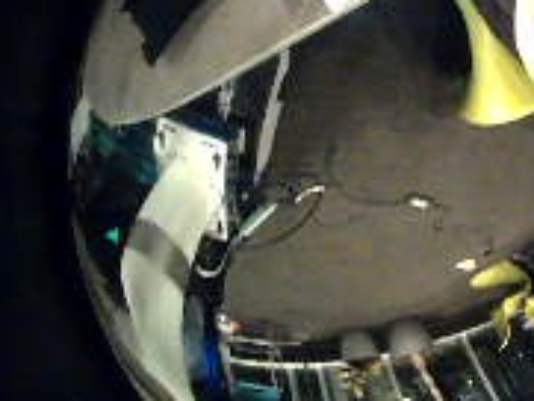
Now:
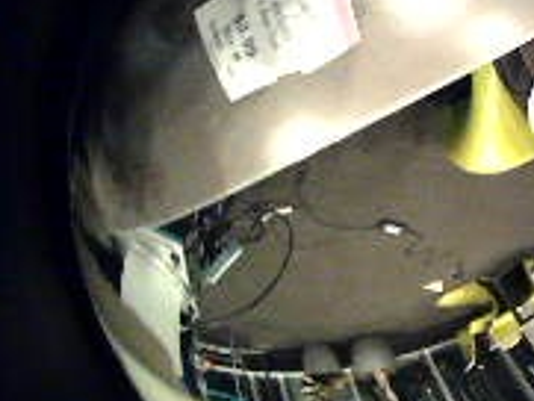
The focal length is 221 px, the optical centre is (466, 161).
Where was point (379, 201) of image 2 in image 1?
[405, 176]
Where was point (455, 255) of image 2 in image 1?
[485, 231]
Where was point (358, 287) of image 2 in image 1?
[392, 266]
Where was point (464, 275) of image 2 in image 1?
[496, 252]
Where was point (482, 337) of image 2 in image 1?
[518, 319]
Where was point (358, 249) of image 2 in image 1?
[388, 225]
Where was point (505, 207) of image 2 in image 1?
[530, 179]
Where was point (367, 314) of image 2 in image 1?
[402, 295]
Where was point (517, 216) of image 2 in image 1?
out of view
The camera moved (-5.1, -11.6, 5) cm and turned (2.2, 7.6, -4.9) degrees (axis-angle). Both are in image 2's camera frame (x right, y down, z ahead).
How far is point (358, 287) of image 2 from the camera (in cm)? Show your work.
In image 1: (392, 266)
Lens distortion: too large to triangulate
Depth ≈ 137.9 cm
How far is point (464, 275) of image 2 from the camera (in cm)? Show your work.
In image 1: (496, 252)
Lens distortion: too large to triangulate
Depth ≈ 202.1 cm
